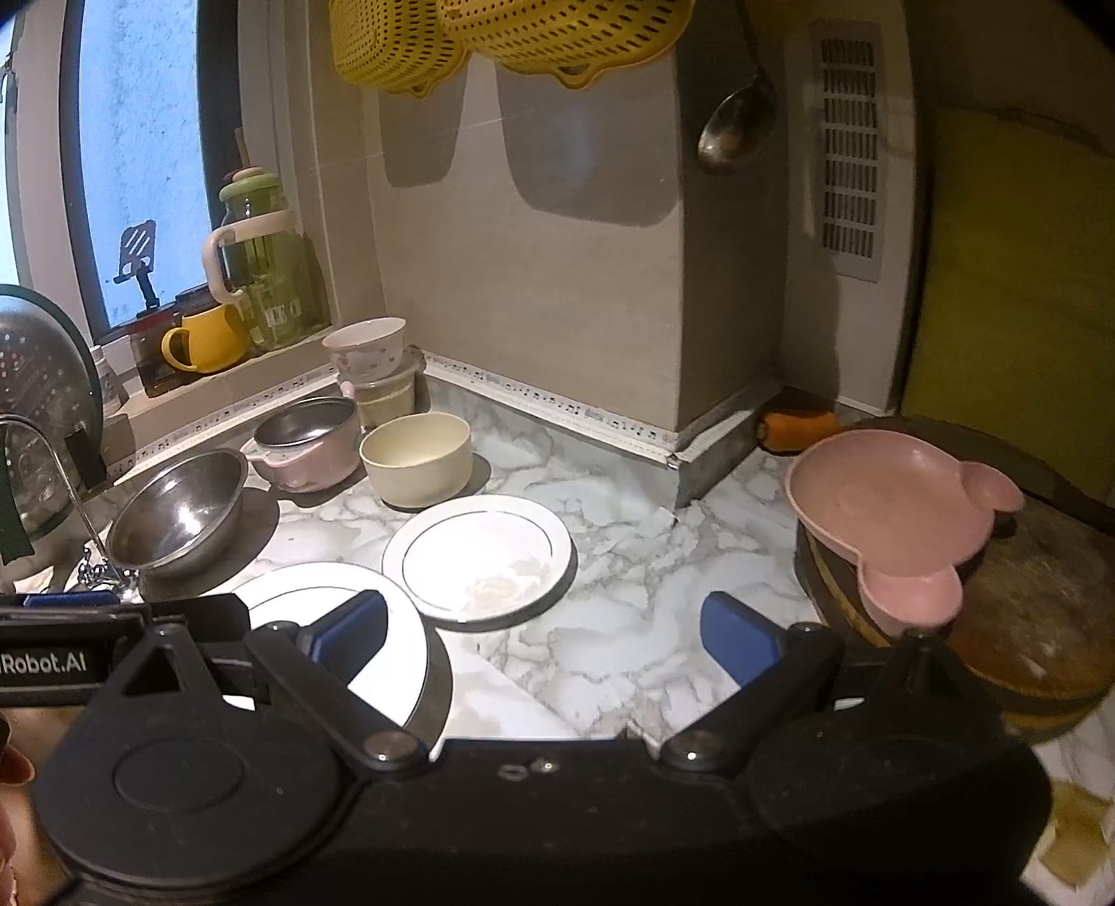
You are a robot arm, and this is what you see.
[request] Is the cream bowl at <412, 473> to the right of the steel bowl at <175, 527> or to the left of it, in the image?
Options: right | left
[reply] right
[request] Toward the plate at <486, 558>: must the steel bowl at <175, 527> shift left or right in the frame?
Options: left | right
[reply] right
[request] Is the cream bowl at <412, 473> narrower than 18cm or not?
Options: Yes | No
[reply] Yes
